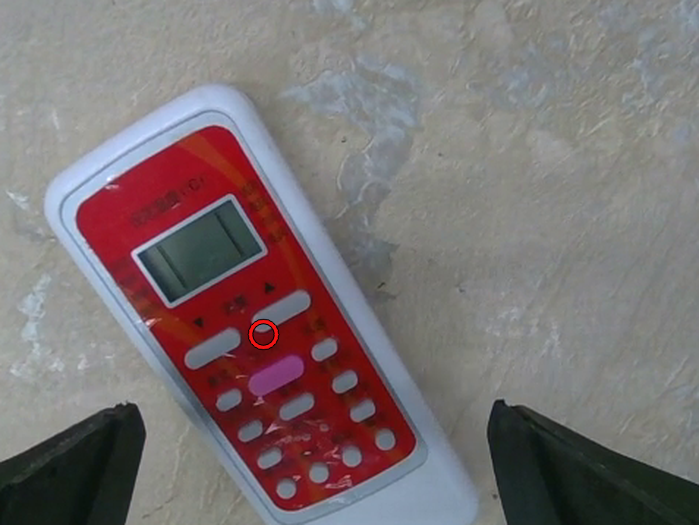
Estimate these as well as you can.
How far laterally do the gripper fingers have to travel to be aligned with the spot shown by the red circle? Left: 0.012 meters
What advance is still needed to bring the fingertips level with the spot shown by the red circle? 0.015 meters
